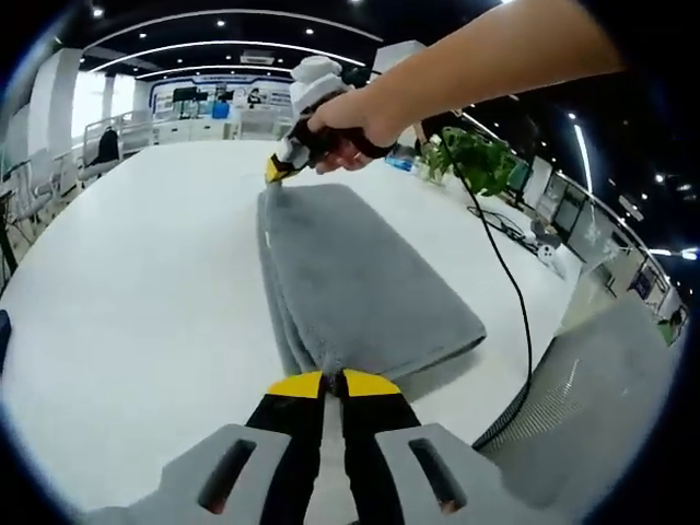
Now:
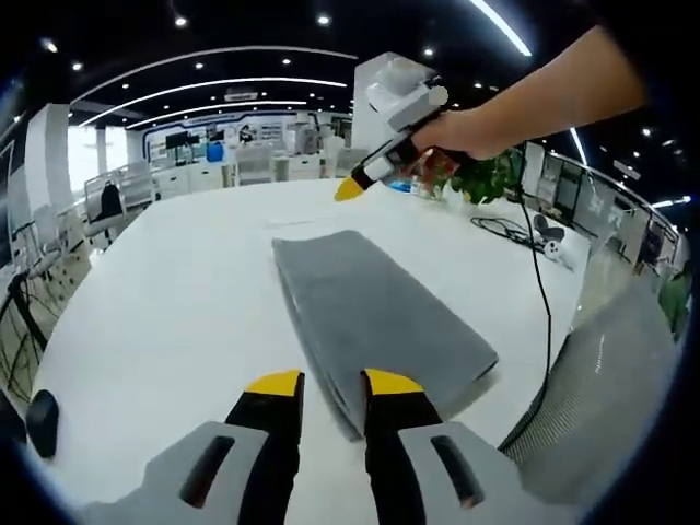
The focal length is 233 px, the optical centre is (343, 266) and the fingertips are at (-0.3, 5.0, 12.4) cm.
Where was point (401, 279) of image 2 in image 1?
[390, 238]
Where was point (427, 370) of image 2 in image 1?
[405, 338]
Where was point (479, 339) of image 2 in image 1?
[467, 310]
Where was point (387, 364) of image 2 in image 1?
[362, 329]
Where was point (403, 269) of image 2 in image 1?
[393, 230]
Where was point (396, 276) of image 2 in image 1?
[385, 234]
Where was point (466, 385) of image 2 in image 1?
[449, 355]
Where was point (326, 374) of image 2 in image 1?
[286, 319]
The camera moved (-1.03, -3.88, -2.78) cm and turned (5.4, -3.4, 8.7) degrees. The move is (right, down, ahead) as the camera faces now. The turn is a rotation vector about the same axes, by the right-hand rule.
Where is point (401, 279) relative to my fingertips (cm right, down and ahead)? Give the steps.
Same point in image 1: (390, 238)
Lens distortion: small
With the camera's turn undone = (390, 238) rotated by (-5.4, 3.4, -8.7) degrees = (401, 252)
Disparity in y = 252 - 279 = -27 px
Pixels from centre = 252 - 266 = -14 px
Depth = (focal length * move down - pixels from centre * move ahead) / disparity = (233 * (-3.88) - (-14) * (-2.78)) / (-27) = (-904.04 - 38.92) / (-27) = -942.96 / (-27) = 34.9 cm
Right of the camera ~ 9.0 cm
Down from the camera ~ 2.0 cm
From the fingertips = (right, down, depth) - fingertips = (9.0, 2.0, 34.9) - (-0.3, 5.0, 12.4) = (9.3, -3.0, 22.5) cm
Between the fingers? no
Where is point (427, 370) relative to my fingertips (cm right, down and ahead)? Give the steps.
Same point in image 1: (405, 338)
Lens distortion: too large to triangulate
Depth by eye ~ 19.2 cm
Right of the camera ~ 7.8 cm
Down from the camera ~ 9.7 cm
From the fingertips = (right, down, depth) - fingertips = (7.8, 9.7, 19.2) - (-0.3, 5.0, 12.4) = (8.1, 4.7, 6.8) cm
Between the fingers? no
